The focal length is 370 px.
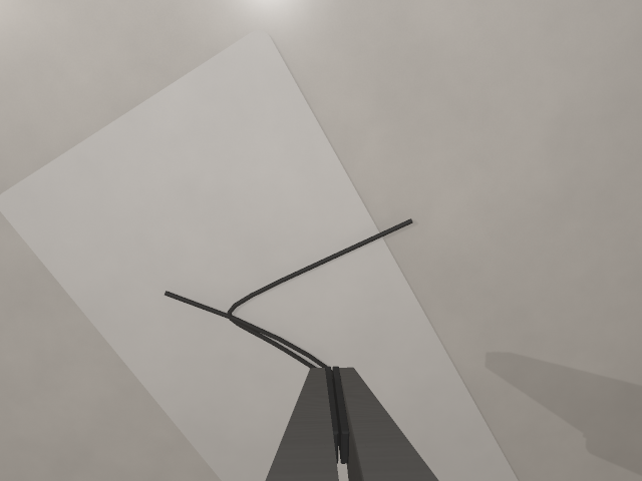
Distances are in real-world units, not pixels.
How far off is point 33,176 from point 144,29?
119mm

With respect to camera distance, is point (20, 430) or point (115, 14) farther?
point (20, 430)

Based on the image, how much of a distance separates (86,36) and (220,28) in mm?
80

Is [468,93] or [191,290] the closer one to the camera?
[468,93]

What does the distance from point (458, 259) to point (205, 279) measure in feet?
0.596

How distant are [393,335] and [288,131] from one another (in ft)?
0.540

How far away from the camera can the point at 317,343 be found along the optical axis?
276 mm

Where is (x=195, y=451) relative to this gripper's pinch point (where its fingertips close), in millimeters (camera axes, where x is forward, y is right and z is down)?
(149, -105, 114)

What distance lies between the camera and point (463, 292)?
0.272 m

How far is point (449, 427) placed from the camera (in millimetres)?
298

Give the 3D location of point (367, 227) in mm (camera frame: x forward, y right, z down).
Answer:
(256, 32, -9)

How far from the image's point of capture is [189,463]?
11.78 inches

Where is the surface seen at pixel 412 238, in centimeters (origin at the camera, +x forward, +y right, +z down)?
(26.1, 6.5, -0.1)

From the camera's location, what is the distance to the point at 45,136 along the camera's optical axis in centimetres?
23.6

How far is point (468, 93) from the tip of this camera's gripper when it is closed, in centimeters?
19.8

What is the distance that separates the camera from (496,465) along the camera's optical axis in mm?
309

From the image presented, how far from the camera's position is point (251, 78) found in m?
0.231

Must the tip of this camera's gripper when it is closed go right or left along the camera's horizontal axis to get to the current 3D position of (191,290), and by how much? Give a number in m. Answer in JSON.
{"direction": "left", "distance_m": 0.096}

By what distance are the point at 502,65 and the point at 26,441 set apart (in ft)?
1.446

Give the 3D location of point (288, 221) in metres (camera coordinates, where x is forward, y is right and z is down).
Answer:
(0.253, -0.022, -0.013)

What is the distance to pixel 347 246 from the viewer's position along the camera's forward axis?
25.9cm

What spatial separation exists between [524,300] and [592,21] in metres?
0.188

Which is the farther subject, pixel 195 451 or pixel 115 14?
pixel 195 451

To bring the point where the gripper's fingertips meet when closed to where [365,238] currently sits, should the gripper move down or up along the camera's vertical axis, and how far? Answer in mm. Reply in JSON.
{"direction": "up", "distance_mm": 56}

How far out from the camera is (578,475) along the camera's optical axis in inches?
12.49
